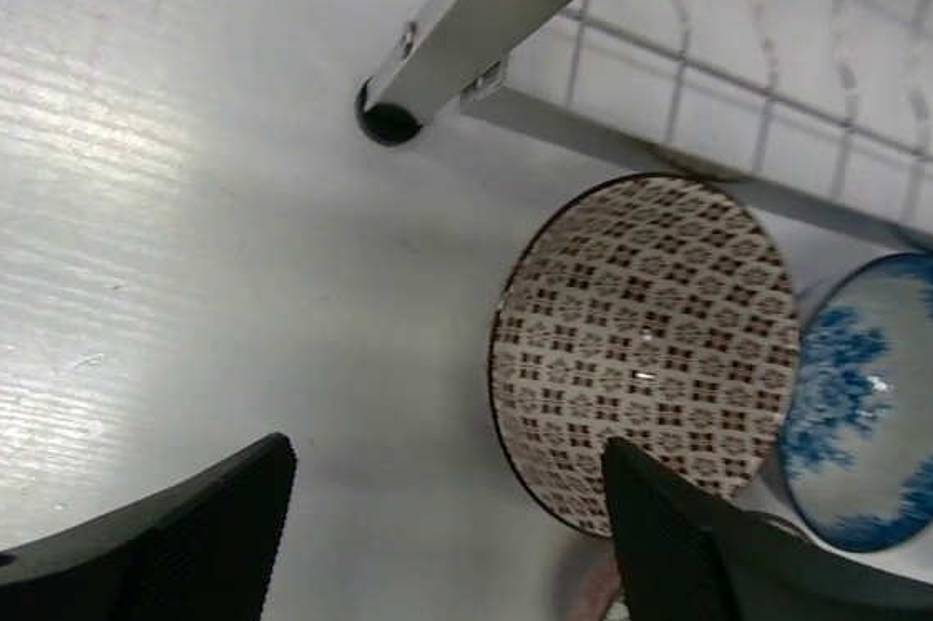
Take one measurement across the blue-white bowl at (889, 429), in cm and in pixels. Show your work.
True span ≈ 11.8 cm
Edge pixels: (861, 550), (925, 256)
Span in the image = √((925 - 861)² + (550 - 256)²) = 301 px
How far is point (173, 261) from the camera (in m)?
0.21
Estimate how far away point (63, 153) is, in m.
0.19
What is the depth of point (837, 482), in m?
0.29
